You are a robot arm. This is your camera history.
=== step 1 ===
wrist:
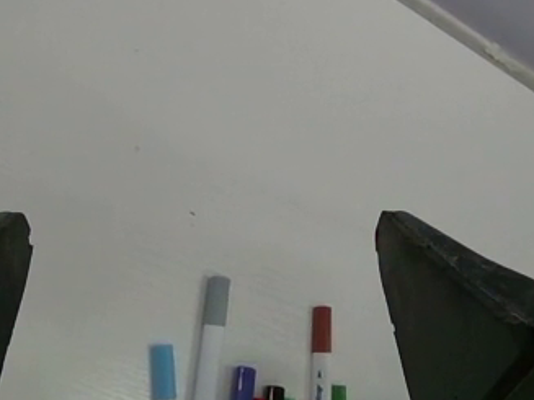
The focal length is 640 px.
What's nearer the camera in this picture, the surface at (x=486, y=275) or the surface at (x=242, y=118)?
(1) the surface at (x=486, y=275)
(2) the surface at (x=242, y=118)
1
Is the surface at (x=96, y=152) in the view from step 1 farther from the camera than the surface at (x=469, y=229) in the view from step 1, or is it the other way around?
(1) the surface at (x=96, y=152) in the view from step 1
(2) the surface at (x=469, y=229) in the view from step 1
2
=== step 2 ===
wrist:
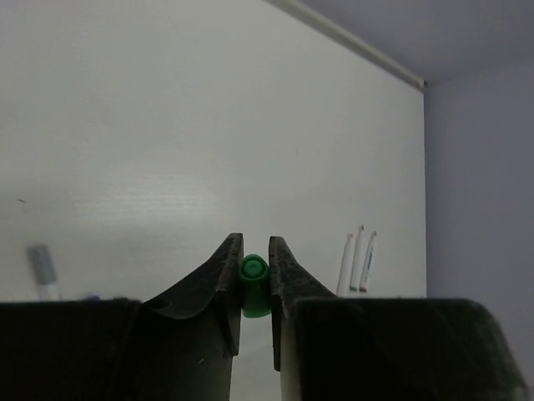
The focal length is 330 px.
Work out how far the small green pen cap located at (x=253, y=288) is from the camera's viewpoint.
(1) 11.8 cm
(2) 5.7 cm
1
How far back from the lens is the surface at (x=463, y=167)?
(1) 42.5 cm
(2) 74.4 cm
2
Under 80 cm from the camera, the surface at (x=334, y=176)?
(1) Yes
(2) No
1
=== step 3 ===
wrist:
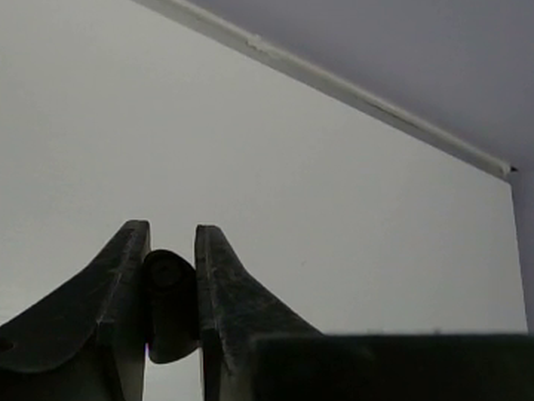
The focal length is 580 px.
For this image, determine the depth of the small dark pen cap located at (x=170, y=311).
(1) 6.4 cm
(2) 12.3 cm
2
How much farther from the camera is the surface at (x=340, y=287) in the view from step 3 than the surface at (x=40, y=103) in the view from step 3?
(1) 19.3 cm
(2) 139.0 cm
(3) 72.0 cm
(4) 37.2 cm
1
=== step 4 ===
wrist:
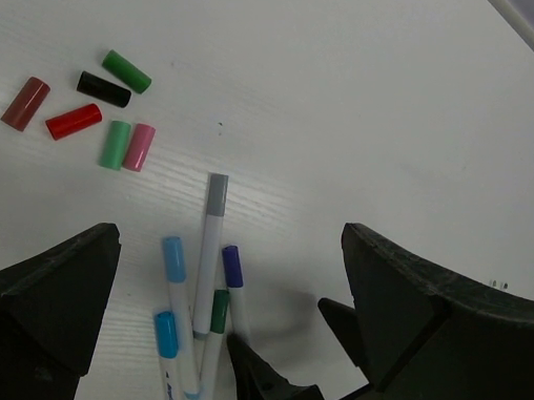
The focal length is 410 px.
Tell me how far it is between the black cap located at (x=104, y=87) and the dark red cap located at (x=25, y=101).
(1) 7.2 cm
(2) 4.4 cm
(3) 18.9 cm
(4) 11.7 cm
2
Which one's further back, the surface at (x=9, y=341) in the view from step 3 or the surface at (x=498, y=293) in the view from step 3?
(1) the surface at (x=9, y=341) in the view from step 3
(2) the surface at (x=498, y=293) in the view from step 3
2
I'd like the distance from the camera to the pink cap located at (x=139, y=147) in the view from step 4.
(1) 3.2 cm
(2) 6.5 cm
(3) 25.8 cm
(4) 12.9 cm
3
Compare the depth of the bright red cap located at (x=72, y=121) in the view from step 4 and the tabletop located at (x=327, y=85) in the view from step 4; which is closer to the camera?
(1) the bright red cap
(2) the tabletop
1
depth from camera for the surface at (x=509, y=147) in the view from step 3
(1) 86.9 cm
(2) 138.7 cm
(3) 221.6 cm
1
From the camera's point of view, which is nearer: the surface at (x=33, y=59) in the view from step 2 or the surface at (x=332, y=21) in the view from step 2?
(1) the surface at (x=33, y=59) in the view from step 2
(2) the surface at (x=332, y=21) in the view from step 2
1
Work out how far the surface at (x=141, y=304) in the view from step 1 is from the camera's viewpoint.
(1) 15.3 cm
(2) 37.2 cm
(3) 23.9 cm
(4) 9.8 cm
2
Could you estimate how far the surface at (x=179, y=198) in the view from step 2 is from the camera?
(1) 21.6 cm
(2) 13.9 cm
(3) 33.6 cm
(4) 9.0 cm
3
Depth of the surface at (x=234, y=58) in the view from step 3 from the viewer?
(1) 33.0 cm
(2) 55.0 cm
2
